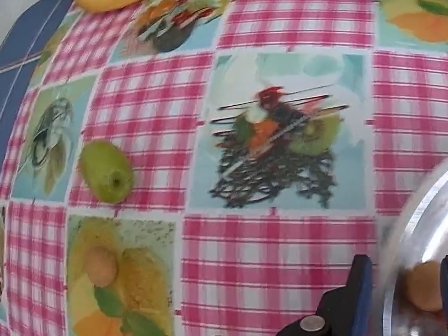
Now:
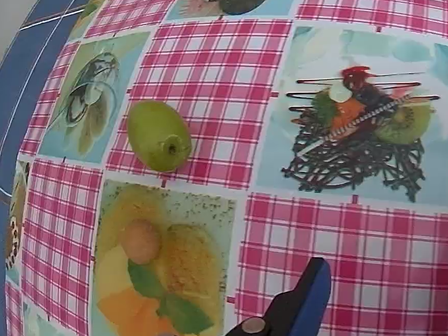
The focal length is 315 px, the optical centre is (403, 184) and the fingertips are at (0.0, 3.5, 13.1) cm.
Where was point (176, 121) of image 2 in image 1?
[119, 156]
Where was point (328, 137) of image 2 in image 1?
[247, 156]
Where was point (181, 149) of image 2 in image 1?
[125, 181]
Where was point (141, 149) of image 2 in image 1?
[92, 184]
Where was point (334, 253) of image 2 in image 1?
[258, 262]
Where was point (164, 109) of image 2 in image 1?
[108, 147]
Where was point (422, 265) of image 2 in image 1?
[339, 267]
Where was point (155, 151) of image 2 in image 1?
[103, 185]
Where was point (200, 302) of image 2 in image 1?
[154, 317]
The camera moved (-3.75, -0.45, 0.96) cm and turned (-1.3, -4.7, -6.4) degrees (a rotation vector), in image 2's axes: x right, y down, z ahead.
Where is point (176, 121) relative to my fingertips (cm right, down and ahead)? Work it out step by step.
Match in image 1: (119, 156)
Lens distortion: too large to triangulate
Depth ~ 14.1 cm
Right of the camera ~ -12.8 cm
Down from the camera ~ -3.5 cm
Offset = (right, down, depth) - fingertips = (-12.8, -3.5, 14.1) - (0.0, 3.5, 13.1) = (-12.8, -7.0, 1.0) cm
Would the fingertips close on that exact spot? no
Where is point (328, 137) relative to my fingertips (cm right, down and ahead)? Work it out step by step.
Match in image 1: (247, 156)
Lens distortion: too large to triangulate
Depth ~ 18.0 cm
Right of the camera ~ -4.4 cm
Down from the camera ~ -2.8 cm
Offset = (right, down, depth) - fingertips = (-4.4, -2.8, 18.0) - (0.0, 3.5, 13.1) = (-4.4, -6.3, 4.9) cm
Would the fingertips close on that exact spot? no
